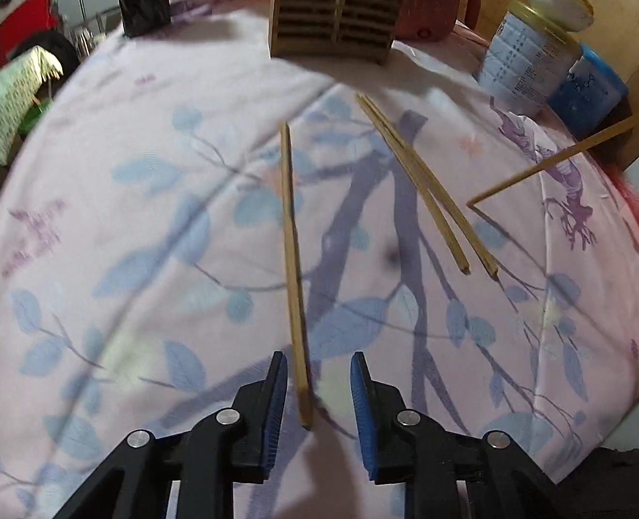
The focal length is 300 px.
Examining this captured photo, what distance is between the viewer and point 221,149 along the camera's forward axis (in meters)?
0.206

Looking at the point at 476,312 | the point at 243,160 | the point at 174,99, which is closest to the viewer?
the point at 476,312

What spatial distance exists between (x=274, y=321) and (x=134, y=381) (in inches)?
3.36

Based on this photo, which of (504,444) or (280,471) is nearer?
(504,444)

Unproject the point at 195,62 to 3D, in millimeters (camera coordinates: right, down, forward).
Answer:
(-140, -229, 267)

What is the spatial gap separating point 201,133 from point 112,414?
0.207 m

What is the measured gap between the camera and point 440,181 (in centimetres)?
23.0

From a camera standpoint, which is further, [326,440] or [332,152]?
[332,152]

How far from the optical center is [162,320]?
0.473ft

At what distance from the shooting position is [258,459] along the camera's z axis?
0.061 meters

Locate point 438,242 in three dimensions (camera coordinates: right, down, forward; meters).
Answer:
(0.083, -0.013, 0.199)

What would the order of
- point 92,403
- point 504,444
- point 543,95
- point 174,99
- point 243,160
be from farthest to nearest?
point 543,95
point 174,99
point 243,160
point 92,403
point 504,444

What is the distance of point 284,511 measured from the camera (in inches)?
4.21

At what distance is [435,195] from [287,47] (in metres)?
0.237

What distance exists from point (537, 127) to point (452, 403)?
1.353 ft

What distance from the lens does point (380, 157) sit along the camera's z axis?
8.99 inches

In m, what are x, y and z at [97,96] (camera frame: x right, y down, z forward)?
(-0.240, -0.186, 0.224)

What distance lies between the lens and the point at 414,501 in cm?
4.5

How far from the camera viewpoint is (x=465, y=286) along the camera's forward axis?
187mm

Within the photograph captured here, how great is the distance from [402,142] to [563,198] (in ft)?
0.759

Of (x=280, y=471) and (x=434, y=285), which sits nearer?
(x=280, y=471)

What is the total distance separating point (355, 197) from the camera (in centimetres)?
20.4

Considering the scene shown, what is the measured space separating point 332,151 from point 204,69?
18.6 cm
